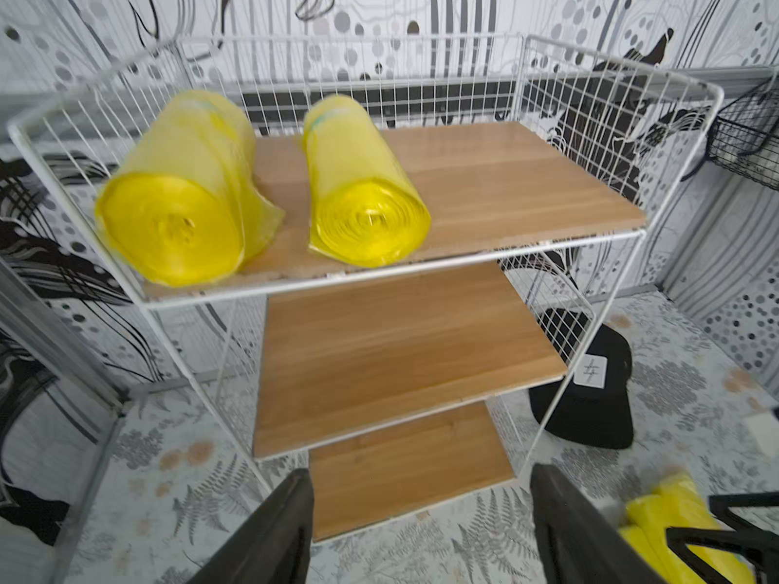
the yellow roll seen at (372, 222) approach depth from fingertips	9.7 centimetres.
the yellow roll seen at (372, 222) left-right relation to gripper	Left.
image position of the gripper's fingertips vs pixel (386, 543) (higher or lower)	Higher.
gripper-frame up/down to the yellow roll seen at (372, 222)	4.4 centimetres up.
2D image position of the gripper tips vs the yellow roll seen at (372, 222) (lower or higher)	Lower.
